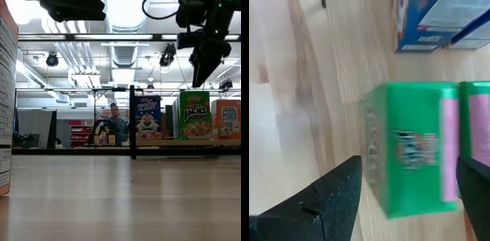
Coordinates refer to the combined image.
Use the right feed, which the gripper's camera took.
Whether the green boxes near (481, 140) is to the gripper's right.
yes
